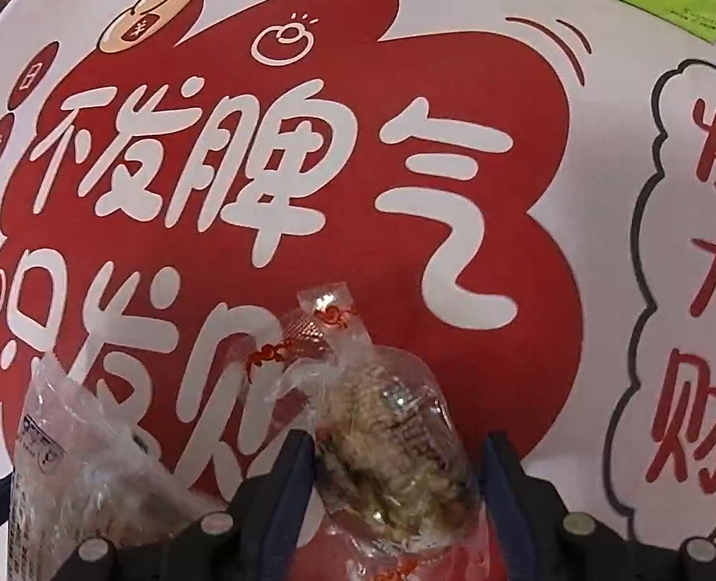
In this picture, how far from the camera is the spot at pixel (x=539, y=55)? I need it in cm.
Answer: ~15.1 centimeters.
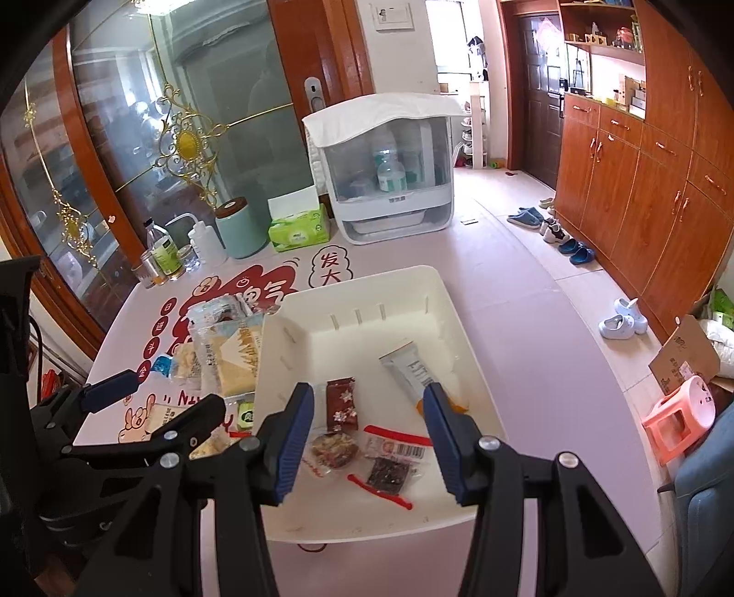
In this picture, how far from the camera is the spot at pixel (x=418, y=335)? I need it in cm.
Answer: ~40.5 centimeters.
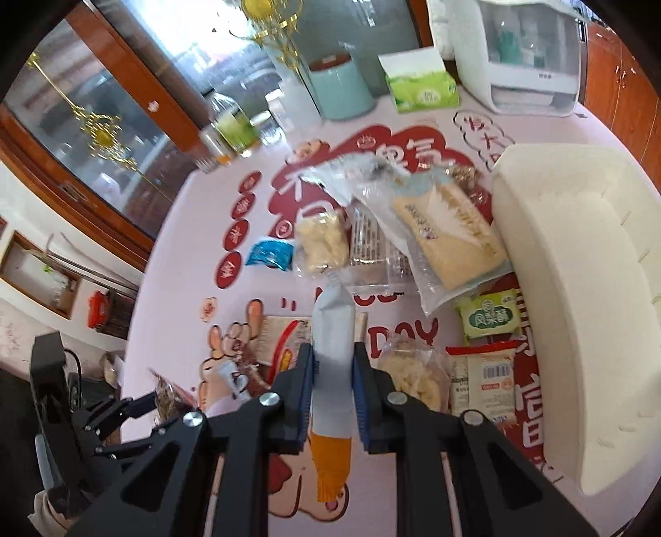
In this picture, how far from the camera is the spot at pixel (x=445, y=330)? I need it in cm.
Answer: ~22.0 centimeters.
